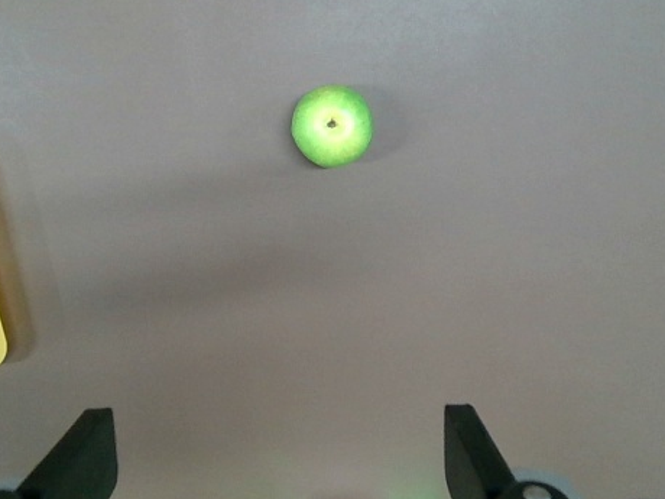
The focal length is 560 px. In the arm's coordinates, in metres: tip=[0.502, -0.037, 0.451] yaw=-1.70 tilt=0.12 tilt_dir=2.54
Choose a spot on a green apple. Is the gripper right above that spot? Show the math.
Green apple: at (331, 123)
Going straight down, the gripper lands at: (326, 174)
Gap right in the image ≈ 0.008 m
Gap up in the image ≈ 0.060 m
Image right, in the arm's axes = (cos(yaw), sin(yaw)) = (cos(-1.70), sin(-1.70)) = (-0.129, -0.992)
Image up, in the arm's axes = (-sin(yaw), cos(yaw)) = (0.992, -0.129)
Move = gap right × image right + gap up × image up = 0.008 × (-0.129, -0.992) + 0.060 × (0.992, -0.129) = (0.058, -0.016) m
Target = tip + move = (0.502, -0.037) + (0.058, -0.016) = (0.560, -0.053) m
Length of the move = √(0.058² + (-0.016)²) = 0.060 m
Lined up (within 0.02 m)? 0.060 ≥ 0.02, so no
